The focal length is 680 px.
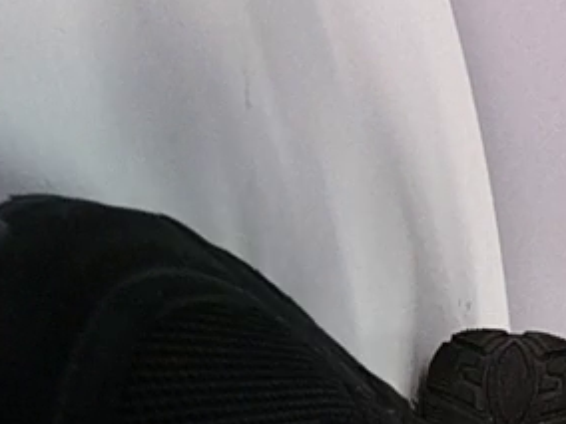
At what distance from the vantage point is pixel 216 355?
0.384 ft

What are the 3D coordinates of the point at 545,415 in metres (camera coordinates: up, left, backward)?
(-0.102, -0.141, -0.331)

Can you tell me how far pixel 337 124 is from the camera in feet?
1.004

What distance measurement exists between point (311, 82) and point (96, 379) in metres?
0.204

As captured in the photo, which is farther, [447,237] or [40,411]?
[447,237]

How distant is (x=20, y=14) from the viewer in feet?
0.501

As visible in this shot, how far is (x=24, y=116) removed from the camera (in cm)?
15.0

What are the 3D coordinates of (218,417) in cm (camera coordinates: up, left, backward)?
(-3.5, 1.1, -11.3)

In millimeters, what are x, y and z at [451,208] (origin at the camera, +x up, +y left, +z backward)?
(4, -115, -456)

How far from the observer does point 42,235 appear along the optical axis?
0.121m

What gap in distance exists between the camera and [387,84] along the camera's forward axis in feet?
1.223

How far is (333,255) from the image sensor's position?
28.5 cm

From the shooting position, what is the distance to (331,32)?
31.5cm

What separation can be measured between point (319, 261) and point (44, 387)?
0.179 meters

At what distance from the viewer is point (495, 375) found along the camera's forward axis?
35.0 centimetres

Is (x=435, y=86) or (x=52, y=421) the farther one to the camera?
(x=435, y=86)

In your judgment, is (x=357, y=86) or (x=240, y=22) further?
(x=357, y=86)

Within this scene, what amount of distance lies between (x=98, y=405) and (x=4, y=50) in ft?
0.294

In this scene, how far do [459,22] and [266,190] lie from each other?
1.335 ft

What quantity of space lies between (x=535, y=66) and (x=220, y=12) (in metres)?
0.418

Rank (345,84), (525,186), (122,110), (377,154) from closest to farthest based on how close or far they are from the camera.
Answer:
1. (122,110)
2. (345,84)
3. (377,154)
4. (525,186)

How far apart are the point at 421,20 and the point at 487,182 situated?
17.1cm

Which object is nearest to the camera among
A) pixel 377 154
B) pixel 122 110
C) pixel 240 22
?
pixel 122 110
